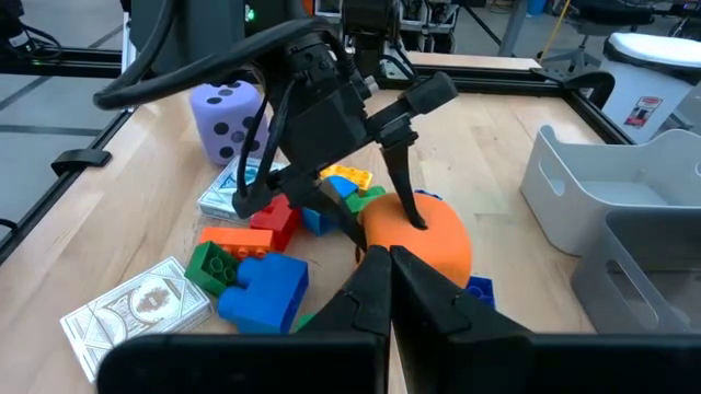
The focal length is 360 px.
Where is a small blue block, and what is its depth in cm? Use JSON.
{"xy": [259, 304], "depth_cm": 27.6}
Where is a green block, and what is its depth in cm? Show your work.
Location: (210, 271)
Endpoints: (192, 255), (234, 284)
Span in pixels = √((234 − 192)² + (284 − 255)²) = 51 px
Physical span ≈ 4.3 cm
Depth = focal length × physical span / span in pixels = 360 × 4.3 / 51 = 30.4 cm
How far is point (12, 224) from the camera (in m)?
0.347
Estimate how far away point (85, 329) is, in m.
0.260
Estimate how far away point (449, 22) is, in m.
2.045
